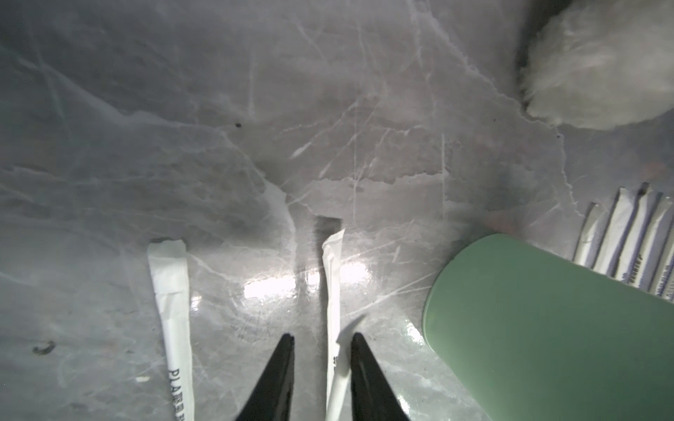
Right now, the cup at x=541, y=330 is 4.1 inches from the gripper tips.
